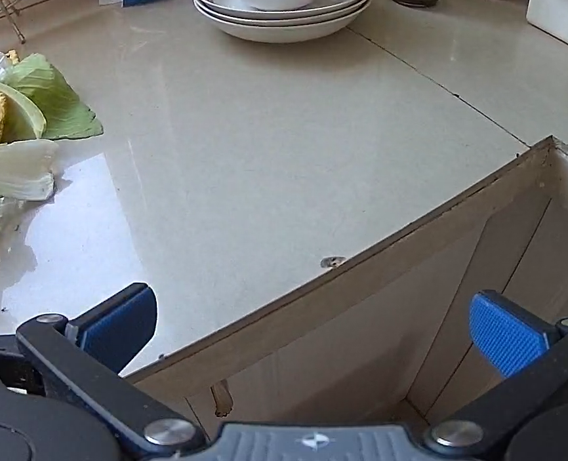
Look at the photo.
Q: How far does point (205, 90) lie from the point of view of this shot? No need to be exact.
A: About 39 centimeters.
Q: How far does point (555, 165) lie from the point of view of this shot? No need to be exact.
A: About 35 centimeters.
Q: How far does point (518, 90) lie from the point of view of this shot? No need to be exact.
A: About 39 centimeters.
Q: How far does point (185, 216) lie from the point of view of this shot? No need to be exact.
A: About 30 centimeters.
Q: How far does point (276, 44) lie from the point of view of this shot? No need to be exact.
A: About 44 centimeters.
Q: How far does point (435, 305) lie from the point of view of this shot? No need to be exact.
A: About 63 centimeters.
